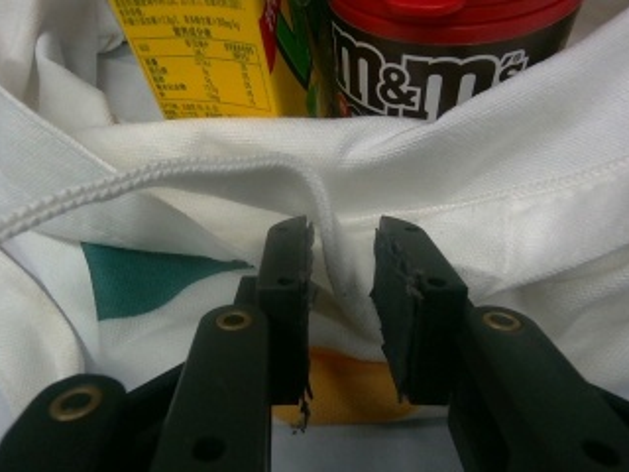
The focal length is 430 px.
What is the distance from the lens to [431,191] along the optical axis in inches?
3.80

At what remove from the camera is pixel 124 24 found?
108 mm

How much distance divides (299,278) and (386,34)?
6.4 centimetres

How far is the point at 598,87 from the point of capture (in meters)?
0.089

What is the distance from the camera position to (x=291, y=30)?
114mm

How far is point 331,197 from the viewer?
0.317 ft

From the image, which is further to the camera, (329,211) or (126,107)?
(126,107)

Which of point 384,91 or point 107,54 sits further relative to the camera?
point 107,54

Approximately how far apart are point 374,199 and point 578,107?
0.044 m

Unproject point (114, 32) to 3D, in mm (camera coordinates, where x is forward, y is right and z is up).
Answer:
(213, -102, 104)

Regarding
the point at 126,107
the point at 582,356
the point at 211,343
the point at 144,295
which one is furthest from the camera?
the point at 126,107

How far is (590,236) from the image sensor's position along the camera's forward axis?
0.256ft

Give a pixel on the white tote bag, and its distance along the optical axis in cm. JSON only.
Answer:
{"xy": [514, 187], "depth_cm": 9.2}

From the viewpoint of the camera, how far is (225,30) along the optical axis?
3.99 inches

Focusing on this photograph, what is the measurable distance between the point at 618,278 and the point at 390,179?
0.045 m

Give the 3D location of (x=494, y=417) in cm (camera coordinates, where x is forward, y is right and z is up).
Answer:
(5.5, 2.3, -2.3)

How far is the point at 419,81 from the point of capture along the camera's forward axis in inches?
4.16

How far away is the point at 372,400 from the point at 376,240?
0.043 metres
